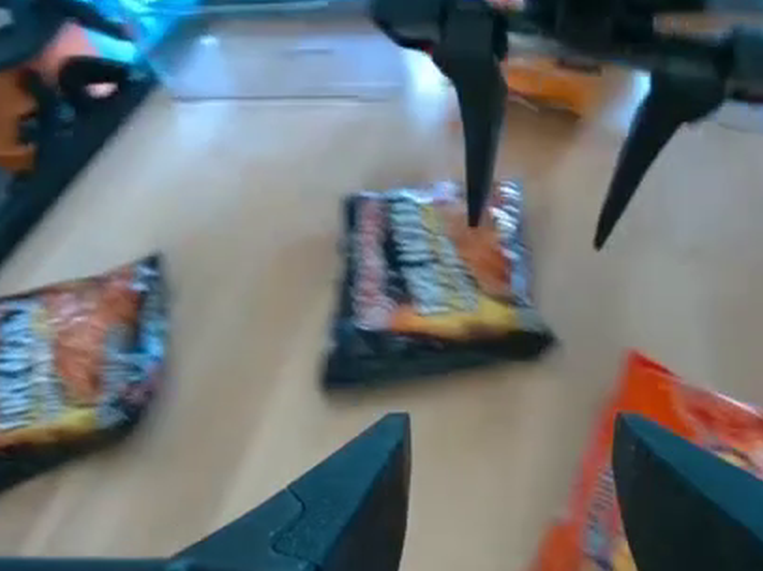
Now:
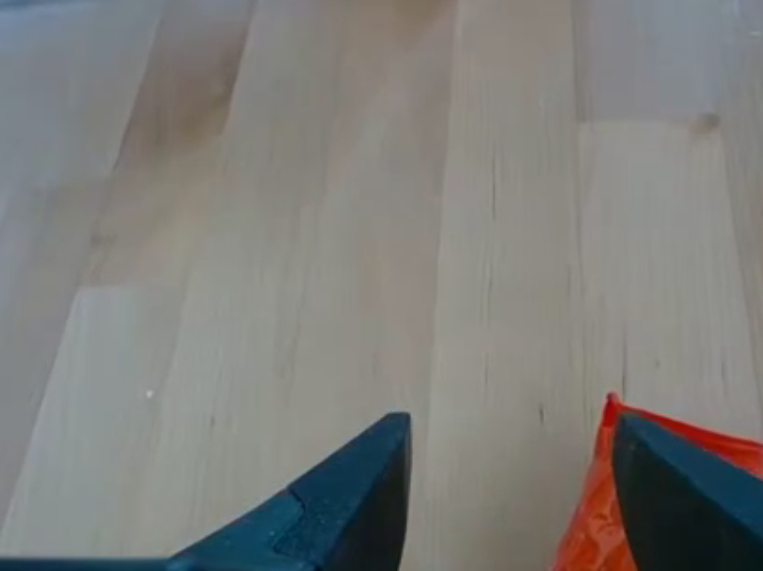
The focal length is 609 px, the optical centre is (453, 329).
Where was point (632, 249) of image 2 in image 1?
[649, 310]
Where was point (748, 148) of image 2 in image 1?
[716, 270]
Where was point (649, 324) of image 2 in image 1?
[655, 347]
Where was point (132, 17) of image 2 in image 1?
[356, 150]
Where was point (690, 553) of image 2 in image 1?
on the gripper
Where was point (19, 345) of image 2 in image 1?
[279, 314]
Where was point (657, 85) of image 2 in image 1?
[669, 232]
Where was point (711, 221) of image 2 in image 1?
[693, 302]
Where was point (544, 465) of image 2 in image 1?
[593, 406]
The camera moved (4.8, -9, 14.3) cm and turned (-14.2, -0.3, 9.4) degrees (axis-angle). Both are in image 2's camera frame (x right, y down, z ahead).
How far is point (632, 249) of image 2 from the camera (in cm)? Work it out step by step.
Match in image 1: (649, 310)
Lens distortion: small
Without the rotation = (649, 310) rotated by (14.2, 0.3, -9.4) degrees = (643, 121)
Parallax in y = 121 − 249 = -128 px
Pixels from centre = 121 − 329 = -208 px
Depth = (focal length × move down − pixels from centre × move ahead) ÷ parallax = (609 × (-9) − (-208) × 14.3) ÷ (-128) = (-5481 − (-2974.4)) ÷ (-128) = -2506.6 ÷ (-128) = 19.6 cm
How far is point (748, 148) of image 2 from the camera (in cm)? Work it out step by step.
Match in image 1: (716, 270)
Lens distortion: small
Without the rotation = (716, 270) rotated by (14.2, 0.3, -9.4) degrees = (711, 64)
Parallax in y = 64 − 148 = -84 px
Pixels from centre = 64 − 329 = -265 px
Depth = (focal length × move down − pixels from centre × move ahead) ÷ parallax = (609 × (-9) − (-265) × 14.3) ÷ (-84) = (-5481 − (-3789.5)) ÷ (-84) = -1691.5 ÷ (-84) = 20.1 cm
